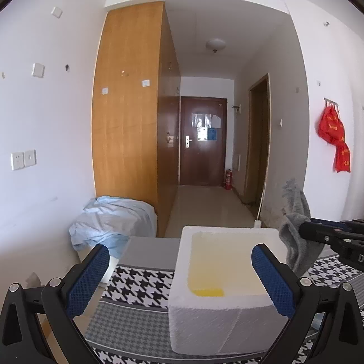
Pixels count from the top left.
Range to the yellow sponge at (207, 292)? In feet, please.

around 0.9 ft

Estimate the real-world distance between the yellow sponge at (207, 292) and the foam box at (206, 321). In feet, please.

around 0.5 ft

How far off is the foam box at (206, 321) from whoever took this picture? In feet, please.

around 0.4 ft

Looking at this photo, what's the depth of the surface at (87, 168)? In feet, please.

around 4.2 ft

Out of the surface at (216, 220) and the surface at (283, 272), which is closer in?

the surface at (283, 272)

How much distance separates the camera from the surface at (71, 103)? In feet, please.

around 3.2 ft

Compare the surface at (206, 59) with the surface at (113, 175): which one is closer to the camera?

the surface at (113, 175)

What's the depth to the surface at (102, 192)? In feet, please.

around 4.7 ft

